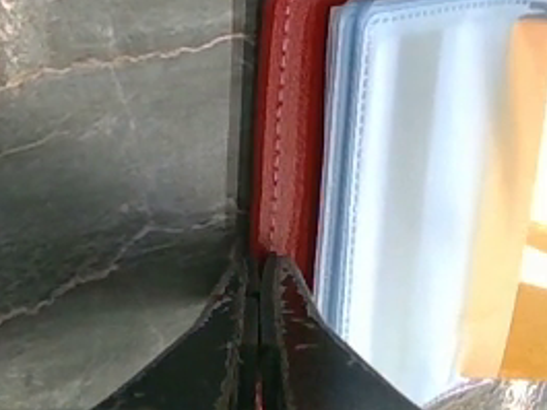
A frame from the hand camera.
- the depth at the spot at 114,291? Round it.
- Approx. 14 cm
- how far between the spot at 62,256 and the spot at 219,324
Round it.
- Approx. 3 cm
- Order the spot at 304,388 and the spot at 345,13 by distance to the camera: which is closest?
- The spot at 304,388
- Could you check if the spot at 62,256 is closer to the camera than 6.1 cm? Yes or no?
- No
- Measured from the camera, is the spot at 219,324 farther than the spot at 100,303? Yes or no?
- No
- From this vantage point, how far off is the spot at 172,272? Round it.
- Approx. 14 cm
